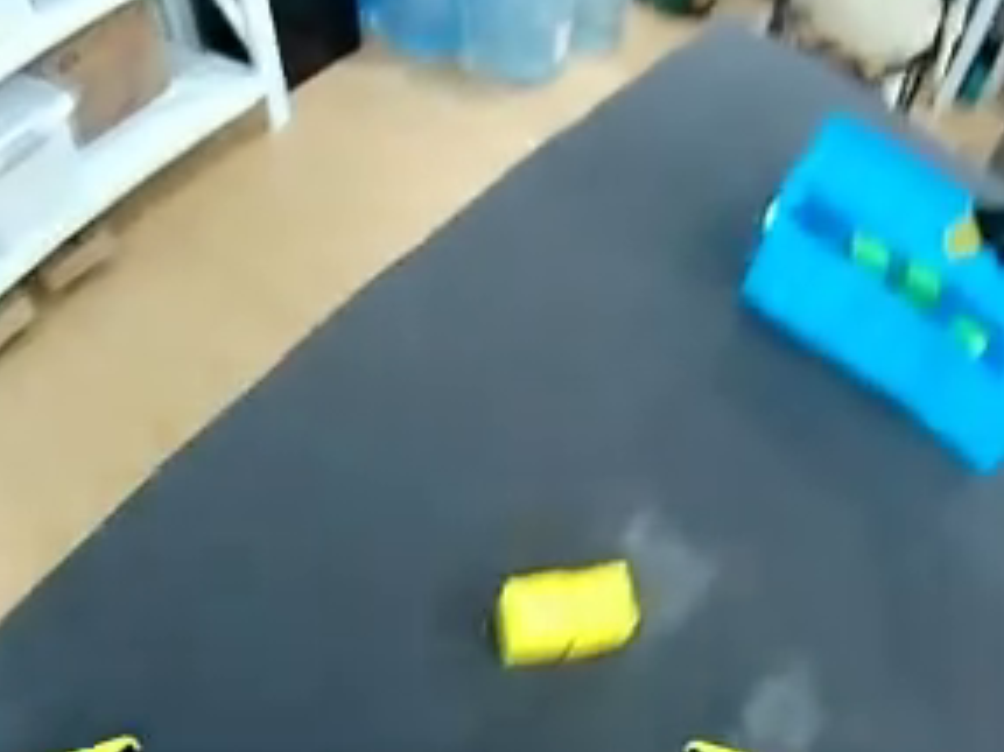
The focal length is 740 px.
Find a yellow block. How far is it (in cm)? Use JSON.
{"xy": [564, 610], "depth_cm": 34.1}
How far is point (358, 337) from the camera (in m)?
0.450
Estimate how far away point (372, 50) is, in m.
1.792
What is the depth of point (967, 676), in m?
0.339
